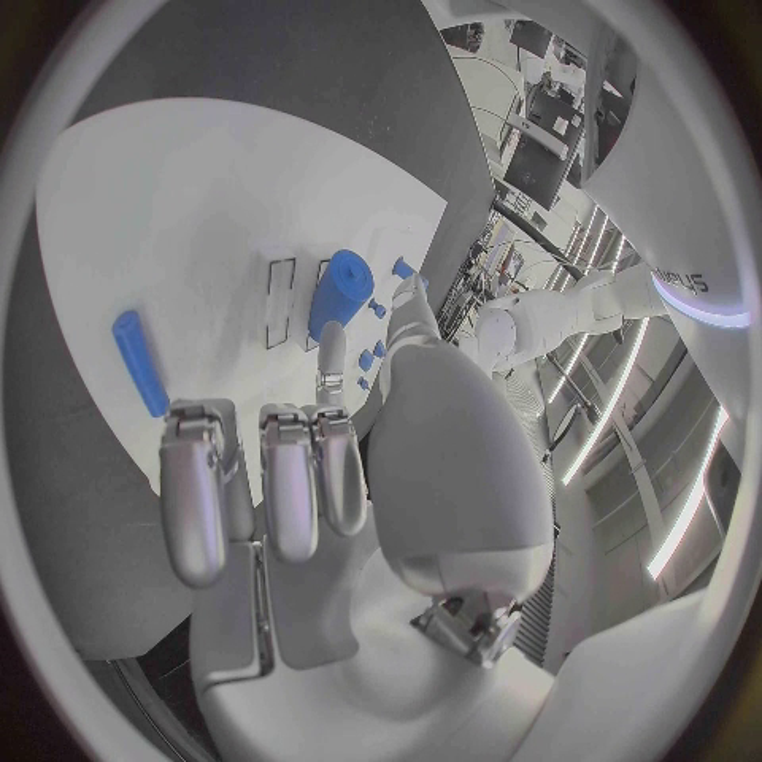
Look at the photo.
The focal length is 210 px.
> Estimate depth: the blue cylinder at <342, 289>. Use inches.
5.0 inches
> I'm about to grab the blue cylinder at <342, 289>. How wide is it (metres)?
0.031 metres
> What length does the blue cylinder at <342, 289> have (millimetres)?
57 millimetres
